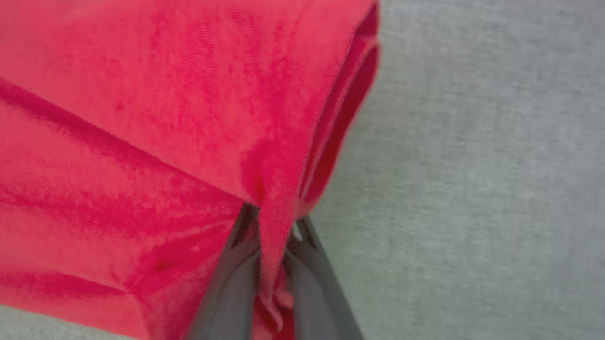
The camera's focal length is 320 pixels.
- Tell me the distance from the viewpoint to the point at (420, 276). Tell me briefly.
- Maybe 118 mm.
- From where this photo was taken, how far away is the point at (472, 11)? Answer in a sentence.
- It's about 113 mm away.
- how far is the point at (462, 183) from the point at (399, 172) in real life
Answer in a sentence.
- The distance is about 22 mm.
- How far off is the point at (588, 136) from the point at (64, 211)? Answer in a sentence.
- I'd say 189 mm.
